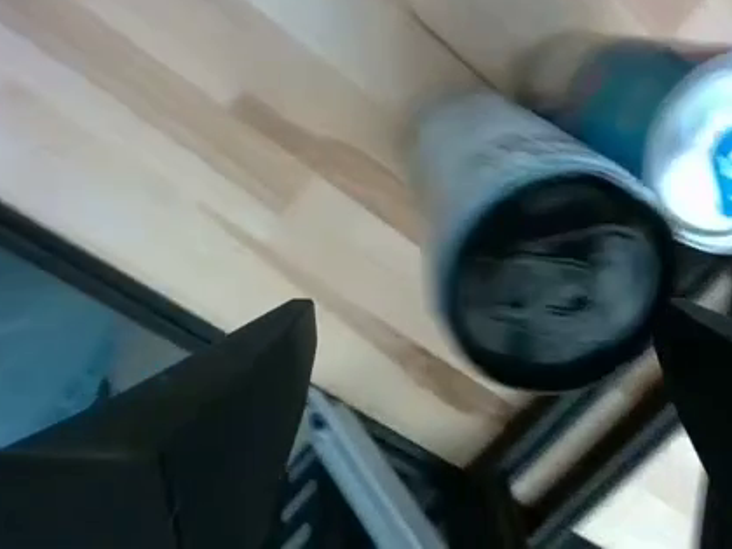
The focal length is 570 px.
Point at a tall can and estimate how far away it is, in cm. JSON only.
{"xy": [546, 250], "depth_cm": 12.3}
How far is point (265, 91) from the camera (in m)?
0.251
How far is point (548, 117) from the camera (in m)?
0.210
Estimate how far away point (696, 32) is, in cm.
26.4
